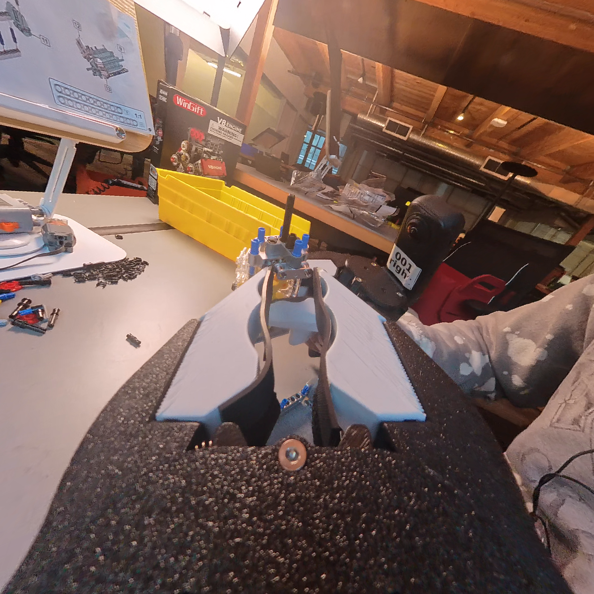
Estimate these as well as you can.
| the point at <191, 408> distance from viewpoint | 6.5 cm. |
| the point at <544, 274> distance from viewpoint | 105.3 cm. |
| the point at <229, 324> distance from viewpoint | 9.3 cm. |
| the point at <368, 362> distance from viewpoint | 7.8 cm. |
| the point at <177, 126> distance from viewpoint | 55.7 cm. |
| the point at <560, 101> distance from viewpoint | 303.6 cm. |
